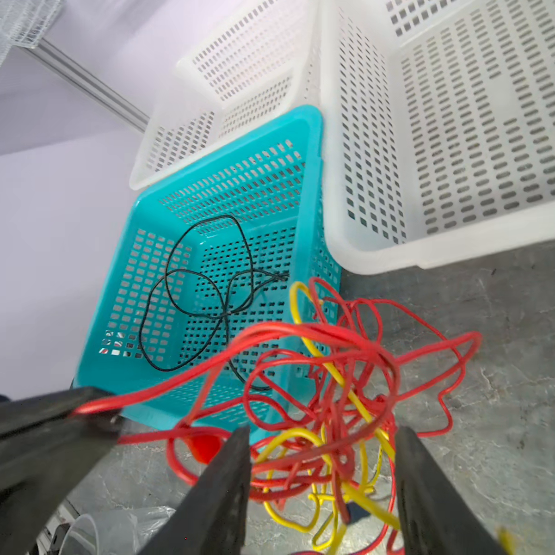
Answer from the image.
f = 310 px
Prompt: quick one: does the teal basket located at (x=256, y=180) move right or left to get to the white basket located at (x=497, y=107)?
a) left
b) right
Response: b

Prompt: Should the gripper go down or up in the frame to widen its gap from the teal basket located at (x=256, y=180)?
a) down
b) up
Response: a

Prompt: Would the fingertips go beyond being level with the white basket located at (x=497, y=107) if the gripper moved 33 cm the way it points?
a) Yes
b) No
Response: a

